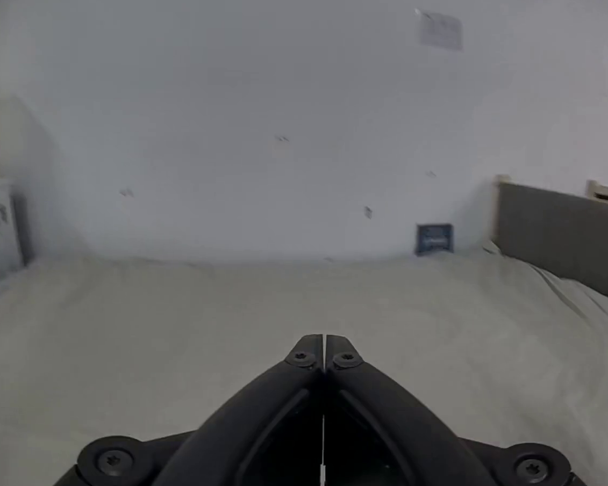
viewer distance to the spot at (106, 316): 698 mm
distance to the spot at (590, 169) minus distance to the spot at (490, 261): 183 mm
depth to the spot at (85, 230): 1145 mm
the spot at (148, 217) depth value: 1148 mm
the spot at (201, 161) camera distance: 1102 mm
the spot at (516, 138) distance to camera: 1150 mm
